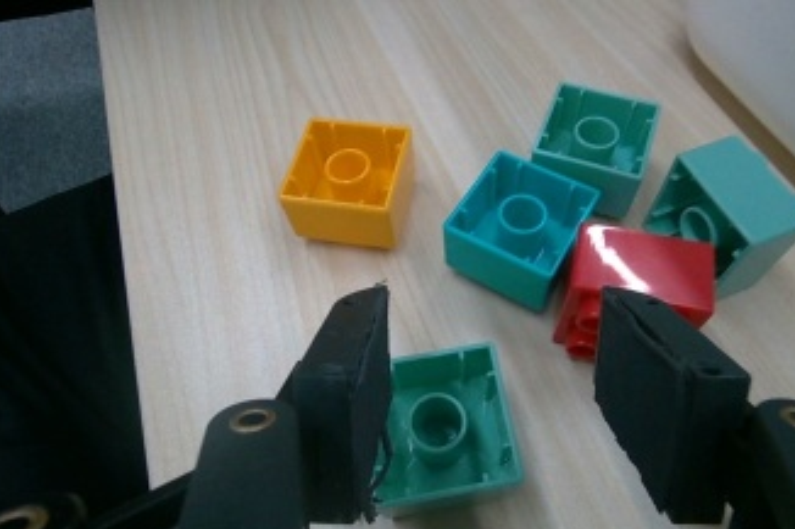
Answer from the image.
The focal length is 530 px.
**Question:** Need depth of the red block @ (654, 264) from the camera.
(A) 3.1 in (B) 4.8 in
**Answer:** B

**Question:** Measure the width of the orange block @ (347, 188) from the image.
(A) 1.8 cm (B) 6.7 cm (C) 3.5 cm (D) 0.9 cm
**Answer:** C

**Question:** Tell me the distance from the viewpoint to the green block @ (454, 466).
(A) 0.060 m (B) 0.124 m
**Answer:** B

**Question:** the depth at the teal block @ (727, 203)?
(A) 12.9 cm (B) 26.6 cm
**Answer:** A

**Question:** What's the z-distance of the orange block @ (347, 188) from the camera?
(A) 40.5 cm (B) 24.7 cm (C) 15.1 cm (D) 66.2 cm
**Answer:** C

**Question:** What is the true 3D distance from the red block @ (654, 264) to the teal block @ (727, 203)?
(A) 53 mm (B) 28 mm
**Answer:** B

